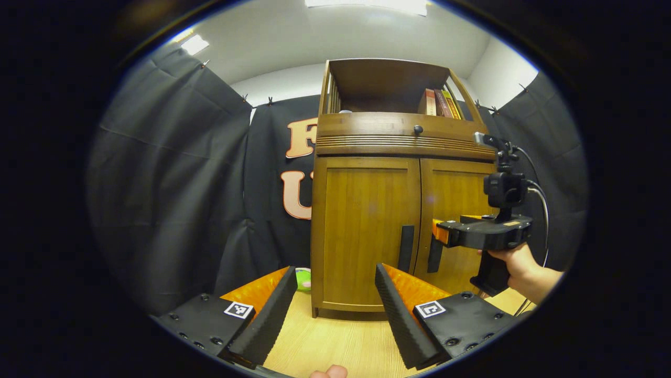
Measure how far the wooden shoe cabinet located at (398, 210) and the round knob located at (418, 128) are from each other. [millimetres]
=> 257
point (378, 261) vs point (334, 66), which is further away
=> point (334, 66)
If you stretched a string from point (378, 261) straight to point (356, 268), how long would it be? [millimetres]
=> 64
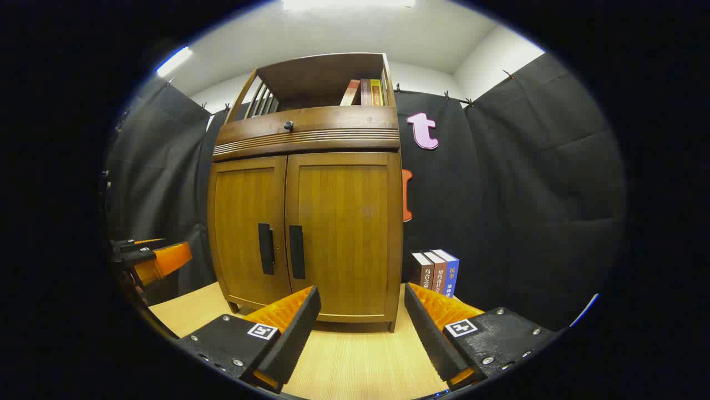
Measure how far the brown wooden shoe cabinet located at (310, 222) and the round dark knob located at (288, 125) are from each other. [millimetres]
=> 299
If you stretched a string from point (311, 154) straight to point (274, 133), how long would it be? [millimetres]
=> 151
